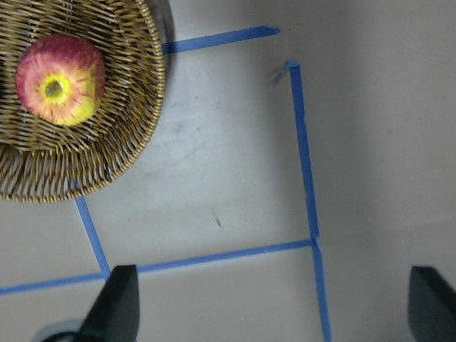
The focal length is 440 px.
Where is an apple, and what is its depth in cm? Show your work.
Pixel: (60, 69)
Edge pixels: (18, 64), (103, 92)
Size in pixels = sqrt((103 - 18)^2 + (92 - 64)^2) = 89 px
True size ≈ 6.7 cm
Distance from the camera = focal length * true size / size in pixels = 440 * 6.7 / 89 = 33.1 cm
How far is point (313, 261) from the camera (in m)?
0.49
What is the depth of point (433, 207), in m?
0.47
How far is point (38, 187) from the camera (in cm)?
41.7
